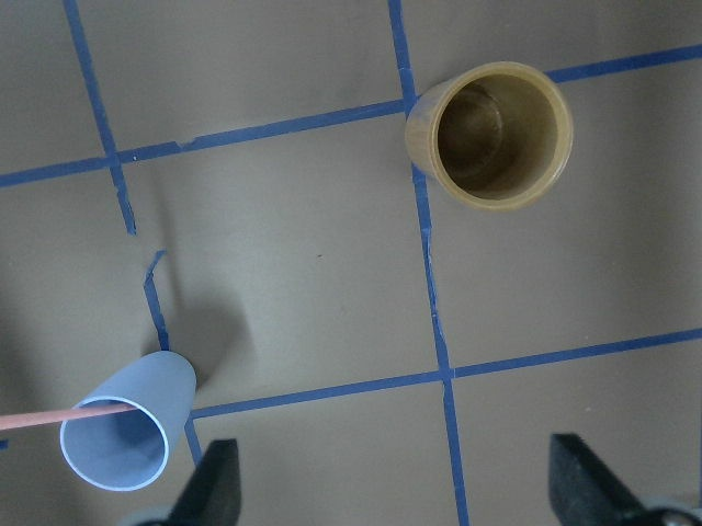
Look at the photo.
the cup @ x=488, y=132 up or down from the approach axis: Up
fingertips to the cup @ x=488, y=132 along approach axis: 0.251 meters
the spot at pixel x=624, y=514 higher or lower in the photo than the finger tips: Lower
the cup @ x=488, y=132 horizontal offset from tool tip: Right by 0.092 meters
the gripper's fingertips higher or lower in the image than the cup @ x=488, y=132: Lower
